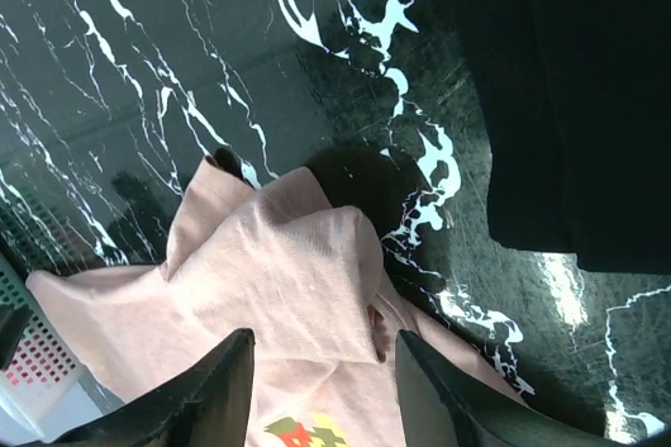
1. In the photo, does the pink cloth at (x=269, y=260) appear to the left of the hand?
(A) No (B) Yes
(B) Yes
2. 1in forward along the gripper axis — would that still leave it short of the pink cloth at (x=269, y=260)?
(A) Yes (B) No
(A) Yes
